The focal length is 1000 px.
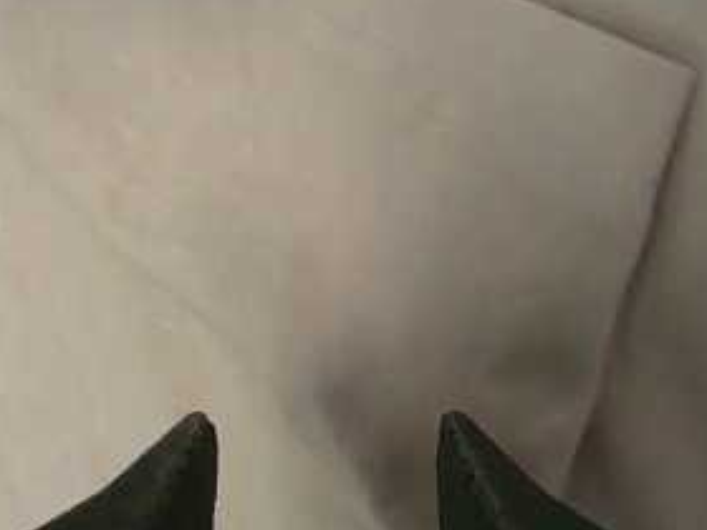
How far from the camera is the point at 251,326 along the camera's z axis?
0.605ft

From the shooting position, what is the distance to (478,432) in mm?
131

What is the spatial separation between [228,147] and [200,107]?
1.1 cm

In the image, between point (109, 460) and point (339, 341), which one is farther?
point (109, 460)

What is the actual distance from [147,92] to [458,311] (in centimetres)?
8.2

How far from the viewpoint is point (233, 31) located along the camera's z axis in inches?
7.59

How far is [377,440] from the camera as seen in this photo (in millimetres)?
173

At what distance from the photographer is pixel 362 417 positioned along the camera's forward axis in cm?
17.4

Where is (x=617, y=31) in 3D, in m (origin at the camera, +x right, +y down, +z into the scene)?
(0.040, -0.036, 0.154)

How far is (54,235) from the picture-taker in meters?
0.237

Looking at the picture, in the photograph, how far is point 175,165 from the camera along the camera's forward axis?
0.644 feet

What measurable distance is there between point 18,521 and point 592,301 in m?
0.170

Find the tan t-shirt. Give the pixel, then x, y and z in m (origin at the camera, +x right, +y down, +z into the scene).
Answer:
(286,193), at (-0.012, -0.013, 0.181)

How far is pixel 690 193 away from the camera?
147mm

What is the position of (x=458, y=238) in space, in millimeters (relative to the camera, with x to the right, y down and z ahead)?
(17, -4, 163)

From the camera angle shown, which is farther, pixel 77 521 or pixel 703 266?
pixel 703 266

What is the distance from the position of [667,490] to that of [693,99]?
0.059m

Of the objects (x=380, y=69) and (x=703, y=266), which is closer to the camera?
(x=703, y=266)
